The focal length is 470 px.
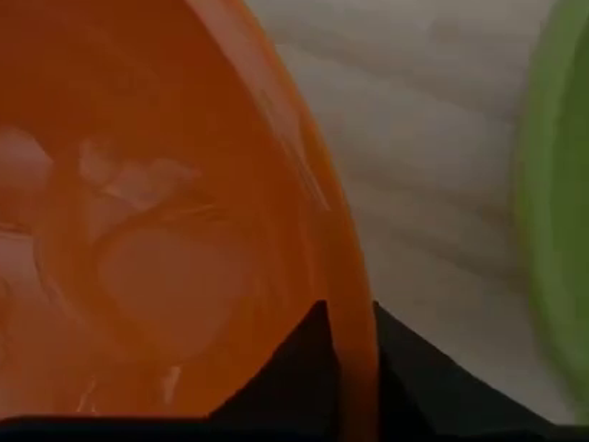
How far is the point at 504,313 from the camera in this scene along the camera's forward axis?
0.17m

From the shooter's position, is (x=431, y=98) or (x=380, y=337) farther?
(x=431, y=98)

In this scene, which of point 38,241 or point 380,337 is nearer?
point 380,337

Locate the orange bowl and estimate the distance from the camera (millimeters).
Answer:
[54, 248], 149 millimeters

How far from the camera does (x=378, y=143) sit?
18.8 cm

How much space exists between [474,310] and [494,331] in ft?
0.04

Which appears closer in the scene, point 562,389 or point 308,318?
point 308,318

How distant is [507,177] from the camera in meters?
0.17

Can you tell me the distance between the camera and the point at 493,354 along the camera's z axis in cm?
17.4

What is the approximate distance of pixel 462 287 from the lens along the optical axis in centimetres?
17.8

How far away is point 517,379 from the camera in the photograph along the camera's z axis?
17.1 centimetres

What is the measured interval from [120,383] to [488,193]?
14.4 centimetres

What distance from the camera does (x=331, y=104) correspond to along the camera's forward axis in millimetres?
194

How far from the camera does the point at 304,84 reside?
7.77 inches

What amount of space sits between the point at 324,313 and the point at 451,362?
30mm

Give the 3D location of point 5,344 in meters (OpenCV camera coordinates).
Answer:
(-0.093, 0.040, 0.148)

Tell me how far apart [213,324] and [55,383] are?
0.182 ft

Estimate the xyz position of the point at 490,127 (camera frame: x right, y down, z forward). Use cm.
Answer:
(7.3, -3.5, 17.5)
